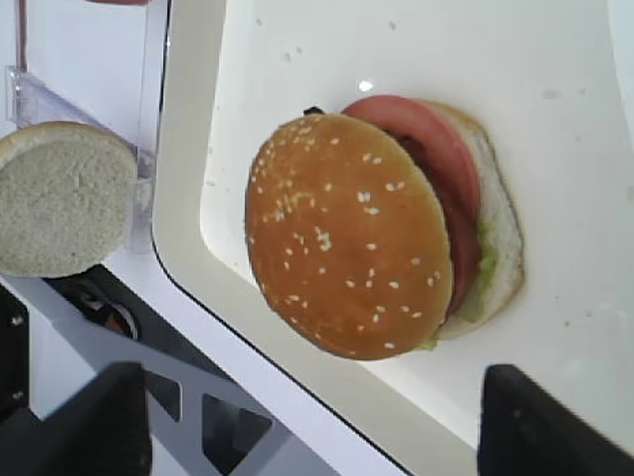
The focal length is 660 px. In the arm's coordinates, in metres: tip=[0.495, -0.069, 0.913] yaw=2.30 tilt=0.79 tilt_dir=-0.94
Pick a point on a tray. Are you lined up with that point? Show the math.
Tray: pixel (506, 23)
Spot straight below the gripper: (616, 246)
Gap right in the picture ≈ -0.043 m
Gap up in the picture ≈ 0.066 m
Picture right, in the arm's axes = (cos(yaw), sin(yaw)) = (cos(2.30), sin(2.30)) = (-0.666, 0.746)
Picture up, in the arm's axes = (-sin(yaw), cos(yaw)) = (-0.746, -0.666)
Move = gap right · picture right + gap up · picture up = -0.043 · (-0.666, 0.746) + 0.066 · (-0.746, -0.666) = (-0.021, -0.076) m
Goal = tip + move = (0.495, -0.069) + (-0.021, -0.076) = (0.474, -0.145) m
Length of the move = √((-0.021)² + (-0.076)²) = 0.079 m
Lined up (within 0.02 m)? 0.079 ≥ 0.02, so no
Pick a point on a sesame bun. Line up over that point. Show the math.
Sesame bun: pixel (346, 231)
Spot straight below the gripper: (616, 246)
Gap right in the picture ≈ -0.056 m
Gap up in the picture ≈ 0.007 m
Picture right, in the arm's axes = (cos(yaw), sin(yaw)) = (cos(2.30), sin(2.30)) = (-0.666, 0.746)
Picture up, in the arm's axes = (-sin(yaw), cos(yaw)) = (-0.746, -0.666)
Move = gap right · picture right + gap up · picture up = -0.056 · (-0.666, 0.746) + 0.007 · (-0.746, -0.666) = (0.032, -0.046) m
Goal = tip + move = (0.495, -0.069) + (0.032, -0.046) = (0.527, -0.115) m
Length of the move = √(0.032² + (-0.046)²) = 0.056 m
Lined up before moving (within 0.02 m)? 0.056 ≥ 0.02, so no
